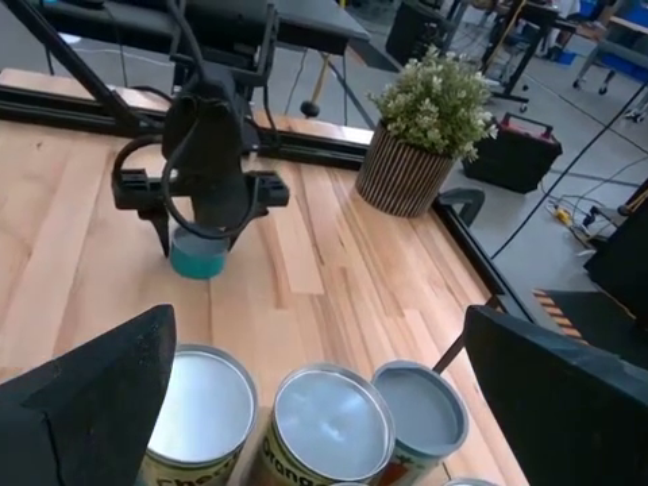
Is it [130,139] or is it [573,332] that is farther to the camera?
[573,332]

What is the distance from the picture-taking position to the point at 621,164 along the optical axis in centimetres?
402.5

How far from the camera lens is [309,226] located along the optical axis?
0.620m

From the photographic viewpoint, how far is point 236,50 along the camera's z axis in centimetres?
36.4

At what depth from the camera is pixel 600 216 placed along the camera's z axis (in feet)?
10.117

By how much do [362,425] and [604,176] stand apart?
163.37 inches

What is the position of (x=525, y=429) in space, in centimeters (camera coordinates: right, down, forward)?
(3.9, 3.6, 8.8)

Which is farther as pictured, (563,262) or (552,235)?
(552,235)

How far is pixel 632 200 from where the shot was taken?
113.23 inches

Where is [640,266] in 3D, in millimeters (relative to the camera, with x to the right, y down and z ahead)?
(1534, 116, 2260)

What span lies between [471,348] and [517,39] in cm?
554.9

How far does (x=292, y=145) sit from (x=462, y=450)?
54.1 cm

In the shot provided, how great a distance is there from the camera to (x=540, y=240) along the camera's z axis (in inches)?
106.36

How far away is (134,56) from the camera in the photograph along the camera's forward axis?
3.043 ft

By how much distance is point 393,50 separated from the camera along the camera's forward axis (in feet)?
15.348

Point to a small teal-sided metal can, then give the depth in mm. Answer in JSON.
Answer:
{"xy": [197, 253], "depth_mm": 461}

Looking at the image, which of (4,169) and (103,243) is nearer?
(103,243)

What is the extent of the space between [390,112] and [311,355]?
0.366 meters
